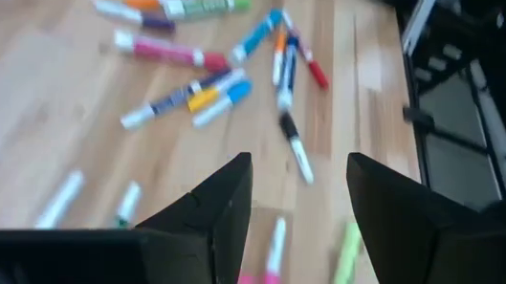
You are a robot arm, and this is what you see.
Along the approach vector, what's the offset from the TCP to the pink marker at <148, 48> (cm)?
24.7 cm along the approach axis.
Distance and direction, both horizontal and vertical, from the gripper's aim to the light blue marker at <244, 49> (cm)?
The offset is 4.9 cm to the left and 0.0 cm up.
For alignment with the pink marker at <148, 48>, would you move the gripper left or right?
Looks like left.
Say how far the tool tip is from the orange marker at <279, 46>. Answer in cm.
Around 33.1 cm to the orange marker at <279, 46>.
